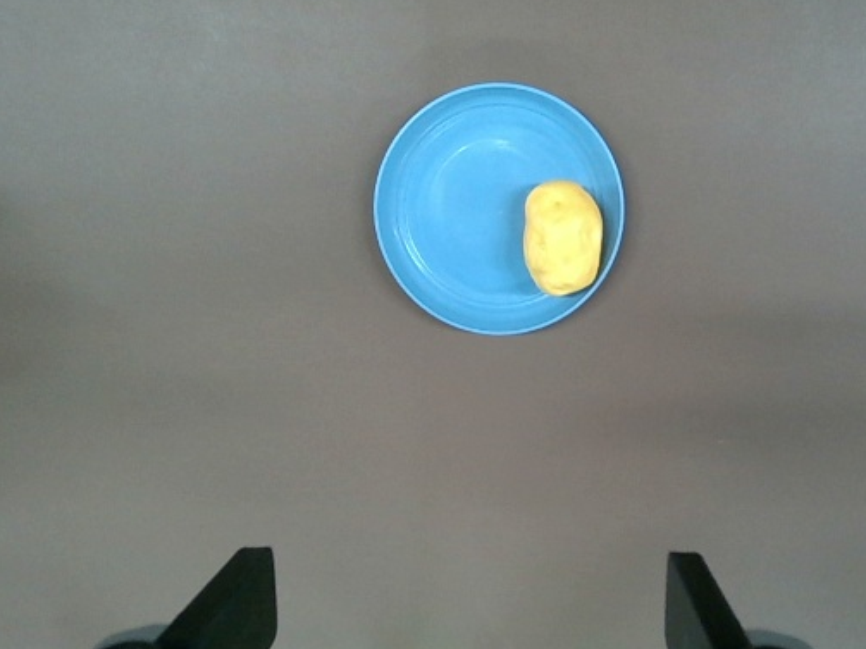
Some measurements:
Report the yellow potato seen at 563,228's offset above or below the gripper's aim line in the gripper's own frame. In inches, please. Up: 3.6 inches.
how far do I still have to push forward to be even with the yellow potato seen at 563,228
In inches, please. ~14.0 inches.
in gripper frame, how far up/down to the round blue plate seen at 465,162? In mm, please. Up: 147 millimetres.
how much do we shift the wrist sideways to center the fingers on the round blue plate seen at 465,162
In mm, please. Left: 30 millimetres.
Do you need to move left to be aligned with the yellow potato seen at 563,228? No.
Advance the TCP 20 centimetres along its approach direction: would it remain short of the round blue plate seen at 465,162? Yes.
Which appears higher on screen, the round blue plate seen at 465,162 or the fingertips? The round blue plate seen at 465,162.
